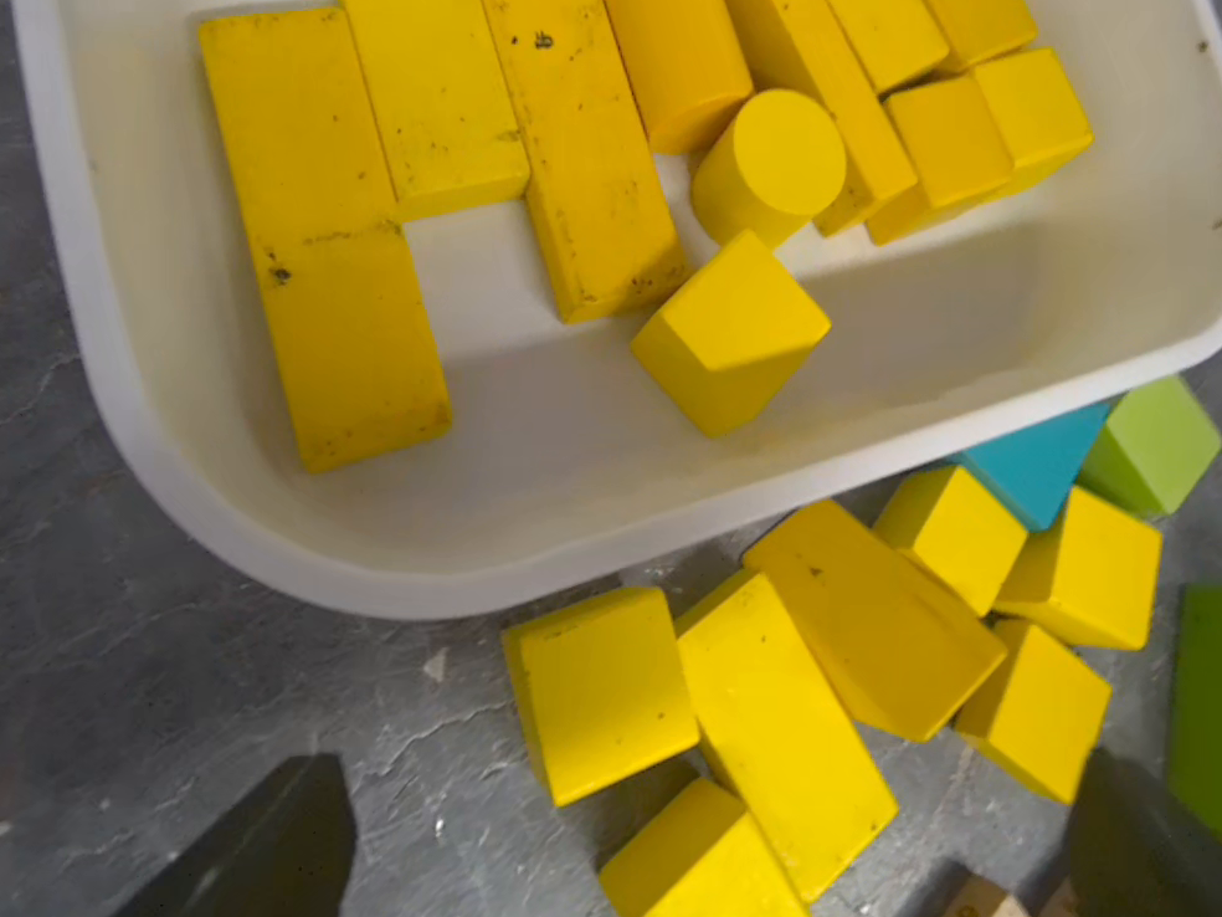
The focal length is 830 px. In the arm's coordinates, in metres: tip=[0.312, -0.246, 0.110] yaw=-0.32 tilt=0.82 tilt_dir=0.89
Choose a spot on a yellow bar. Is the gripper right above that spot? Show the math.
Yellow bar: pixel (782, 748)
Spot straight below the gripper: (576, 726)
Error right in the image ≈ 0.049 m
Error up in the image ≈ -0.009 m
Image right, in the arm's axes = (cos(yaw), sin(yaw)) = (cos(-0.32), sin(-0.32)) = (0.949, -0.315)
Image up, in the arm's axes = (-sin(yaw), cos(yaw)) = (0.315, 0.949)
Move = error right × image right + error up × image up = 0.049 × (0.949, -0.315) + (-0.009) × (0.315, 0.949) = (0.044, -0.024) m
New position = tip + move = (0.312, -0.246) + (0.044, -0.024) = (0.356, -0.270) m
Length of the move = √(0.044² + (-0.024)²) = 0.050 m
Lined up (within 0.02 m)? 0.050 ≥ 0.02, so no
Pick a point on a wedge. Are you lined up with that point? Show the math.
Wedge: pixel (873, 619)
Spot straight below the gripper: (576, 726)
Error right in the image ≈ 0.068 m
Error up in the image ≈ 0.017 m
Image right, in the arm's axes = (cos(yaw), sin(yaw)) = (cos(-0.32), sin(-0.32)) = (0.949, -0.315)
Image up, in the arm's axes = (-sin(yaw), cos(yaw)) = (0.315, 0.949)
Move = error right × image right + error up × image up = 0.068 × (0.949, -0.315) + 0.017 × (0.315, 0.949) = (0.070, -0.005) m
New position = tip + move = (0.312, -0.246) + (0.070, -0.005) = (0.382, -0.251) m
Length of the move = √(0.070² + (-0.005)²) = 0.070 m
Lined up (within 0.02 m)? 0.070 ≥ 0.02, so no
